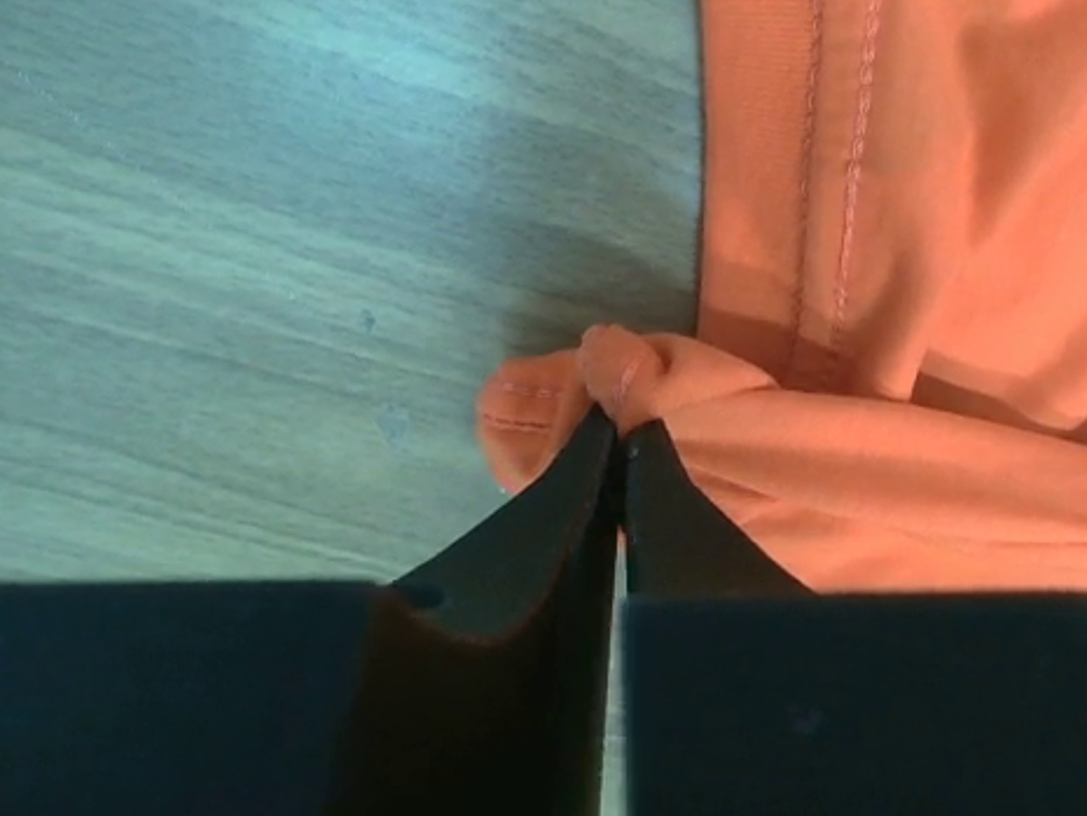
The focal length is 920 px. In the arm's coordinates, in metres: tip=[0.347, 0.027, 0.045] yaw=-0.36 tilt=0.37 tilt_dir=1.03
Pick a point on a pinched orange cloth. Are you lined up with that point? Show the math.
Pinched orange cloth: pixel (1053, 1)
Spot straight below the gripper: (619, 314)
Gap right in the picture ≈ 0.071 m
Gap up in the picture ≈ 0.059 m
Picture right, in the arm's axes = (cos(yaw), sin(yaw)) = (cos(-0.36), sin(-0.36)) = (0.936, -0.352)
Picture up, in the arm's axes = (-sin(yaw), cos(yaw)) = (0.352, 0.936)
Move = gap right × picture right + gap up × picture up = 0.071 × (0.936, -0.352) + 0.059 × (0.352, 0.936) = (0.087, 0.030) m
Goal = tip + move = (0.347, 0.027) + (0.087, 0.030) = (0.434, 0.057) m
Distance to move = √(0.087² + 0.030²) = 0.092 m
Lined up (within 0.02 m)? 0.092 ≥ 0.02, so no
